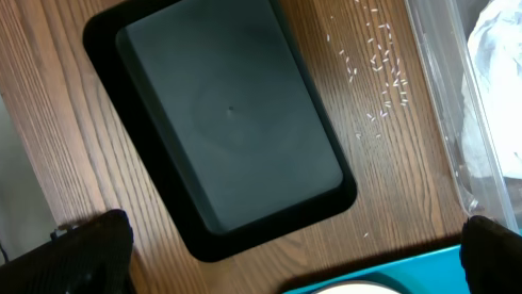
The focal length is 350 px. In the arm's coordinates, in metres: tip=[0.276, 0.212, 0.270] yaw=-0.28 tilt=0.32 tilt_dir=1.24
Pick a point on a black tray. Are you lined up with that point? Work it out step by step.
Black tray: at (194, 54)
Going straight down, the gripper lands at: (293, 104)
Offset right in the picture ~ -0.105 m
Offset up in the picture ~ 0.051 m
Picture right, in the arm's axes = (cos(yaw), sin(yaw)) = (cos(-0.28), sin(-0.28)) = (0.961, -0.276)
Picture up, in the arm's axes = (-sin(yaw), cos(yaw)) = (0.276, 0.961)
Move = offset right * picture right + offset up * picture up = -0.105 * (0.961, -0.276) + 0.051 * (0.276, 0.961) = (-0.087, 0.078) m
Target = tip + move = (0.276, 0.212) + (-0.087, 0.078) = (0.189, 0.290) m
Distance to move = sqrt((-0.087)**2 + 0.078**2) = 0.117 m
Lined up (within 0.02 m)? 0.117 >= 0.02, so no
